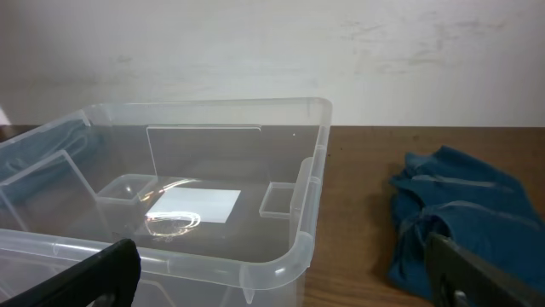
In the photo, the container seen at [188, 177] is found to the left of the gripper.
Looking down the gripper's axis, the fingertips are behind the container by 33.9 cm.
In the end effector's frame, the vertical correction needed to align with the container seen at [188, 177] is 16.4 cm down.
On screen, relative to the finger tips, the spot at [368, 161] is higher.
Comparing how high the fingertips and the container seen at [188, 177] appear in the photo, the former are lower.
